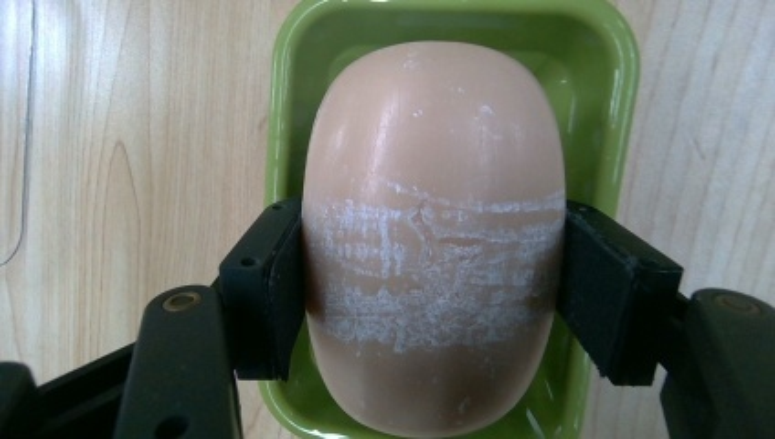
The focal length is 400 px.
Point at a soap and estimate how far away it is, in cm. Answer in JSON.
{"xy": [434, 238], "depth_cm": 6.6}
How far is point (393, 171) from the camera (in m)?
0.065
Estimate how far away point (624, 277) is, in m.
0.064
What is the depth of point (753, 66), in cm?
11.6
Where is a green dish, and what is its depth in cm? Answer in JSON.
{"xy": [293, 110], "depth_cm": 10.6}
